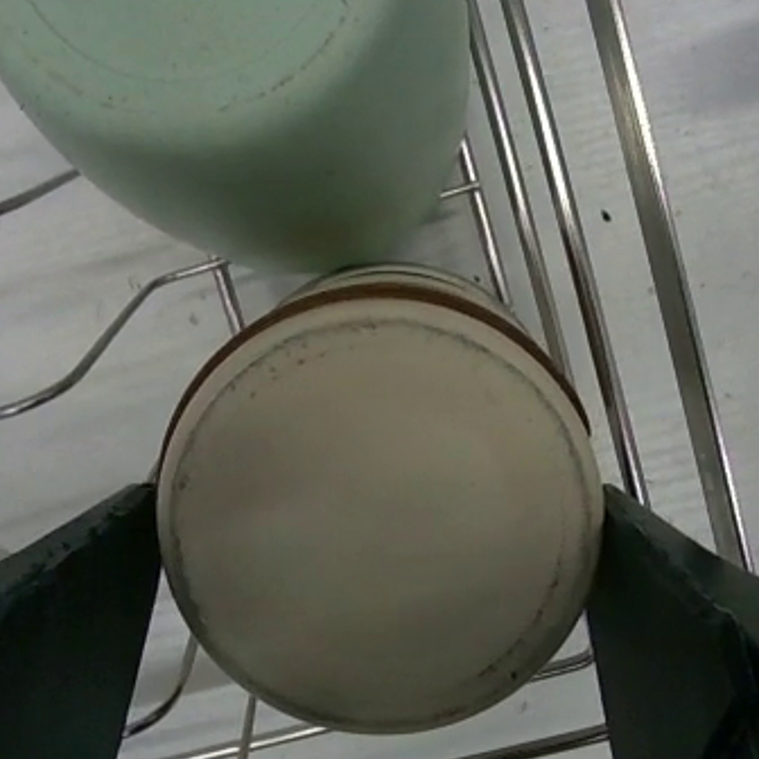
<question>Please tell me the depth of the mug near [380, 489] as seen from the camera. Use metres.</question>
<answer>0.122 m</answer>
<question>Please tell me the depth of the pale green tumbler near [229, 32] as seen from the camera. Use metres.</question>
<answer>0.095 m</answer>
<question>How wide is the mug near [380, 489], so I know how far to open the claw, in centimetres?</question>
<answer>6.4 cm</answer>
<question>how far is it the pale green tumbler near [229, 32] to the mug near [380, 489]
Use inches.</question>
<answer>2.4 in</answer>
